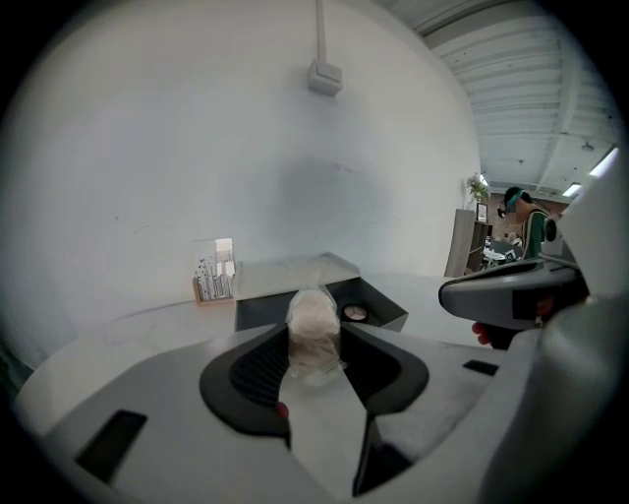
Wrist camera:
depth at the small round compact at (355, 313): 9.8 in.
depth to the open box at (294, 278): 10.8 in.
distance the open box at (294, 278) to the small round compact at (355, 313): 5.1 in.
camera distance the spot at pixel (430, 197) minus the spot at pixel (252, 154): 11.4 in.
